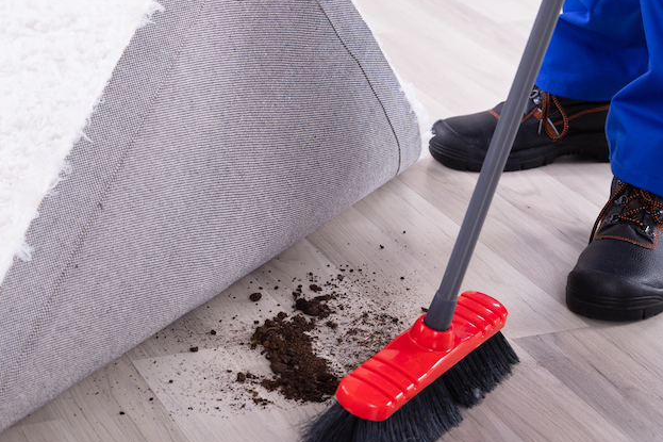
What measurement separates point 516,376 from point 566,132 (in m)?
0.49

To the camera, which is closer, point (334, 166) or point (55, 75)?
point (334, 166)

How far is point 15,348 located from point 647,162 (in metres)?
0.66

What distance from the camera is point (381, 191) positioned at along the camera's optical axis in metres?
1.43

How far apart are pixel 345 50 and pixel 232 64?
179mm

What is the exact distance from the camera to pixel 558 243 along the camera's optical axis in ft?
4.41

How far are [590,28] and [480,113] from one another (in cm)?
18

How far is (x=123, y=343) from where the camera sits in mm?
1034

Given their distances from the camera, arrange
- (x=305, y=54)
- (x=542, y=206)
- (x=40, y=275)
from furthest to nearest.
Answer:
(x=542, y=206) → (x=305, y=54) → (x=40, y=275)

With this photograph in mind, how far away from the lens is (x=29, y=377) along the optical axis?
3.05ft

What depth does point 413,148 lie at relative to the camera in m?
1.39

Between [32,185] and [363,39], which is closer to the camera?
[32,185]

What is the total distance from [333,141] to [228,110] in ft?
0.59

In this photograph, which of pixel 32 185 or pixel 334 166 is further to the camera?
pixel 334 166

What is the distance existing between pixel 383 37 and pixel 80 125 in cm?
101

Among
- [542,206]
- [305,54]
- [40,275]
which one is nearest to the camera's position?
[40,275]

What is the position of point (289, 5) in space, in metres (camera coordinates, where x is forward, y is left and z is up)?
(1.14, 0.04, 0.20)

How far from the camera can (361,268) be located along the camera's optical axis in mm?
1257

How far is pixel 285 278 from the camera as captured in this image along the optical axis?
123 centimetres

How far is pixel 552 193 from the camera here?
4.78 ft

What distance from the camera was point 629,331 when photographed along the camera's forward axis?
119cm

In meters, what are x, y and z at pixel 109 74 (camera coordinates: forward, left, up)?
(0.96, 0.18, 0.12)

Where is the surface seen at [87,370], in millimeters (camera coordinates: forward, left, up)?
(1002, 202, -124)
